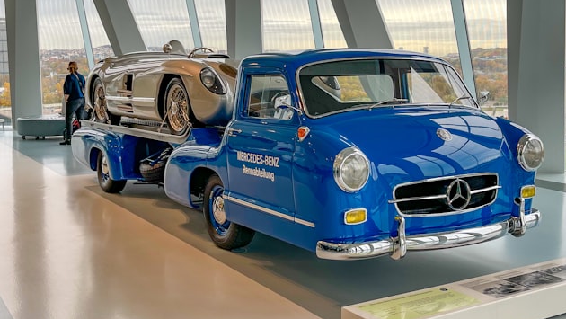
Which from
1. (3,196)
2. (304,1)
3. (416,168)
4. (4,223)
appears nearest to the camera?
(416,168)

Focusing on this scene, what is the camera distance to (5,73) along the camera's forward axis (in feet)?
58.6

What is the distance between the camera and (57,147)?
43.9 ft

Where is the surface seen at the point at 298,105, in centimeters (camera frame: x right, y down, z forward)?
(11, -39, 487)

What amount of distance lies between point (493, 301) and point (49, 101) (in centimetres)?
1655

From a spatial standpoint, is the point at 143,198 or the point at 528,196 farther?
the point at 143,198

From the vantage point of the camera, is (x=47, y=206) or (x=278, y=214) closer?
(x=278, y=214)

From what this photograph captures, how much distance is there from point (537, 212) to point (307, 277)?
1.75 metres

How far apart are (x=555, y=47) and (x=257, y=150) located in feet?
18.4

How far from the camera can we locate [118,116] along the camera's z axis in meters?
8.54

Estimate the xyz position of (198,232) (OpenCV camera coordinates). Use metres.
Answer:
(-0.82, 0.70, 6.41)

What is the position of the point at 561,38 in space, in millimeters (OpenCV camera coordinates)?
(3639, -1589, 8785)

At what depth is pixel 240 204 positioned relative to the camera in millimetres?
5200

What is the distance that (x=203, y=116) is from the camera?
6682mm

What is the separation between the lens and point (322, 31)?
13.9m

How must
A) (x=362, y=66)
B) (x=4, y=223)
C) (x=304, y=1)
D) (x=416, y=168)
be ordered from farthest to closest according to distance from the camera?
(x=304, y=1) → (x=4, y=223) → (x=362, y=66) → (x=416, y=168)

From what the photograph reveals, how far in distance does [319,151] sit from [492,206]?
1345 mm

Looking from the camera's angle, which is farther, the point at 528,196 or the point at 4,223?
the point at 4,223

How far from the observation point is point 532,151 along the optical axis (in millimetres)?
4877

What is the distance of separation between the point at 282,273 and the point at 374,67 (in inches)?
70.3

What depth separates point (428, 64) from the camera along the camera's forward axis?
5.56 metres

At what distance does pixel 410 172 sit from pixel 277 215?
39.3 inches

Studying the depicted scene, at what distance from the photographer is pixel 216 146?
6136 mm
